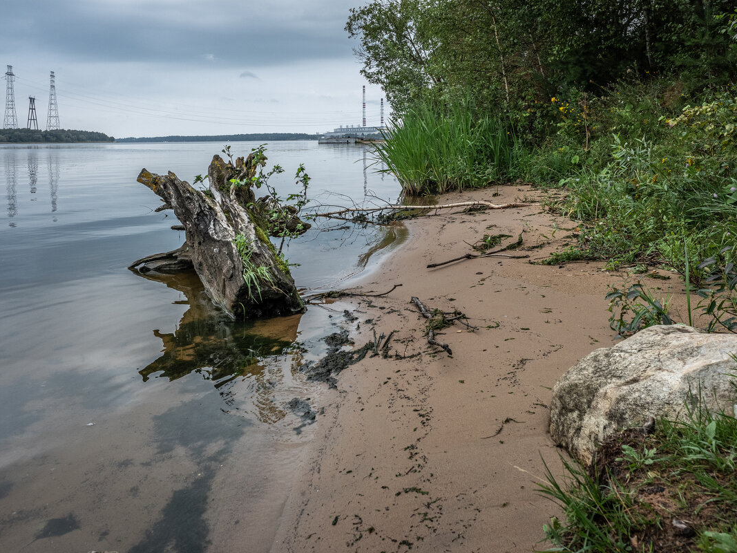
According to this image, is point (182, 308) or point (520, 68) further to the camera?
point (520, 68)

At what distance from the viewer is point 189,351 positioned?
413cm

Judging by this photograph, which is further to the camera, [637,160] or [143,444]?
[637,160]

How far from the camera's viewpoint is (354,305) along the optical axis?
4.93m

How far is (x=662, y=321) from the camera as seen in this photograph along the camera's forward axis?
2769 millimetres

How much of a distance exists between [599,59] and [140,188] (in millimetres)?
16250

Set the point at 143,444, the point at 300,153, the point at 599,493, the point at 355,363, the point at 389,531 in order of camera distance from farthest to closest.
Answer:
the point at 300,153 → the point at 355,363 → the point at 143,444 → the point at 389,531 → the point at 599,493

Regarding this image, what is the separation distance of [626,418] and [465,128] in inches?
384

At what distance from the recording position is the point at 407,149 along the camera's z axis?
10957mm

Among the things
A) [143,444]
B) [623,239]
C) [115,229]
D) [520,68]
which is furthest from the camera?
[520,68]

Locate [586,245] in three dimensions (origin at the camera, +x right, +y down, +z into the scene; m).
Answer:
(2.33, -0.33, 5.03)

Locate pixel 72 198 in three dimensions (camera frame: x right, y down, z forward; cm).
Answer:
(-941, -247, 1529)

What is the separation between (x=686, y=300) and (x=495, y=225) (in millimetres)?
3621

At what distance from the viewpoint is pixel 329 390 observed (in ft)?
10.6

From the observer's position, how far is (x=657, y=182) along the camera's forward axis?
471cm

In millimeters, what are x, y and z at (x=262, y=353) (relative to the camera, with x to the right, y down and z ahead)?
(-881, 639, 3959)

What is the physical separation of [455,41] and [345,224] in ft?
20.5

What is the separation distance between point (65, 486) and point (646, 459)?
2.70 metres

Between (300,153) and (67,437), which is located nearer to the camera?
(67,437)

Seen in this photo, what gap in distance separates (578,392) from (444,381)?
0.99 m

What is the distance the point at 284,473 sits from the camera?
250cm

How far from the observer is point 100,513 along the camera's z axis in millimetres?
2305

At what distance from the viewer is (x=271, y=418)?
9.85ft
